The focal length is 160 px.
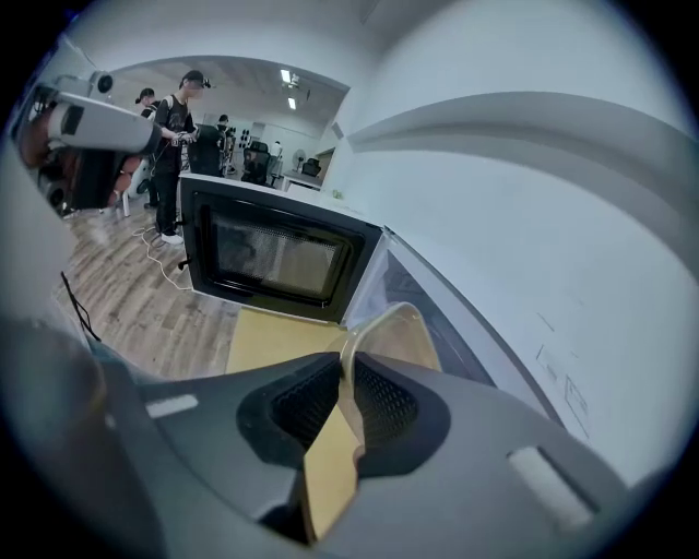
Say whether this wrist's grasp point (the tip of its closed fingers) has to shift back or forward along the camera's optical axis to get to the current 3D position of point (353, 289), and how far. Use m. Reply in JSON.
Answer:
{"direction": "forward", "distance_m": 0.222}

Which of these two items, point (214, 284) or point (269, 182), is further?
point (269, 182)

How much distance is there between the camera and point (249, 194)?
8.38 inches

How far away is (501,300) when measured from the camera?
365mm

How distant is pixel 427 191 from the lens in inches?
26.88

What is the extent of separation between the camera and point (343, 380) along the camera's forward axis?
0.326ft

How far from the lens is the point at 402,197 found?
2.808ft

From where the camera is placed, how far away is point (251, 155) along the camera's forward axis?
2.281m

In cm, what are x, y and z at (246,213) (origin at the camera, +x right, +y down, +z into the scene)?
(-16.5, -9.8, 23.0)

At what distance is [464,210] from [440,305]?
1.779 feet

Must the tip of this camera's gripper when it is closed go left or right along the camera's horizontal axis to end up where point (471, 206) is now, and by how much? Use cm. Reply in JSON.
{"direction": "right", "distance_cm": 43.7}

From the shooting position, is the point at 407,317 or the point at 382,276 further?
the point at 382,276

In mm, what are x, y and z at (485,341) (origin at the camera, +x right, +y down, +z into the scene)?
(113, 55, 109)

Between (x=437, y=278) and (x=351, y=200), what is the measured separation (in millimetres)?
1640

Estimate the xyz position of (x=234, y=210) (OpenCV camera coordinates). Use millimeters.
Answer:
(-184, -104, 223)

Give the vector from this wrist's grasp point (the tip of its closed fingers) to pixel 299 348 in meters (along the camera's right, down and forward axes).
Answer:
(-0.092, 0.094, 0.198)

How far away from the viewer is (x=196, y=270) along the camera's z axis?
26.6cm

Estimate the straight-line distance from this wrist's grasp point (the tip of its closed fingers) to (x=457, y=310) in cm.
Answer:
11.7

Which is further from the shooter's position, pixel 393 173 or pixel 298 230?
pixel 393 173

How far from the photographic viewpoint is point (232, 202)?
215mm

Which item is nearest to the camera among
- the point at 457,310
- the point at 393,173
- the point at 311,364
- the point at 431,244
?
the point at 311,364

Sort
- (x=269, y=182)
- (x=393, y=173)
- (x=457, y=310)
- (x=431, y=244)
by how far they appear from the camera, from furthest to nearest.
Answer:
(x=269, y=182), (x=393, y=173), (x=431, y=244), (x=457, y=310)

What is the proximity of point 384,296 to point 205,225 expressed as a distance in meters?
0.389

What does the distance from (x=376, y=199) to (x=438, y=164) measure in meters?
0.552

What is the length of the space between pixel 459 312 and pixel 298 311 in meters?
0.303

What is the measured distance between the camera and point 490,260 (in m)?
0.410

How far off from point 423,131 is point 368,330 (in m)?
1.110
